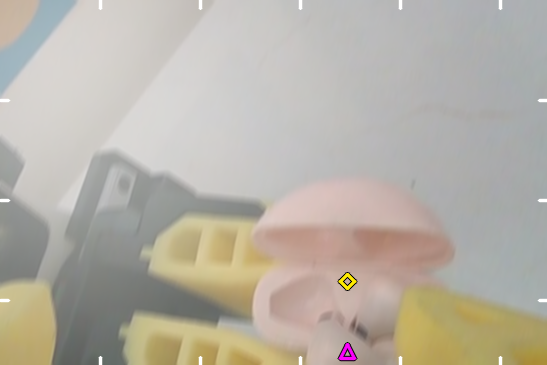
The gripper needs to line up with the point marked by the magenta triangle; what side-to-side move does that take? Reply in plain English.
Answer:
I'd say 1.0 inches to the right.
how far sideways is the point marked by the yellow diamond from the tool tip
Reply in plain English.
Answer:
It's 1.2 inches to the right.
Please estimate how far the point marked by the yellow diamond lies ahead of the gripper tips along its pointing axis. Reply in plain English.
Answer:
1.2 inches forward.
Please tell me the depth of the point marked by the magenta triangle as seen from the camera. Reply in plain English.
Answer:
Roughly 4.7 inches.
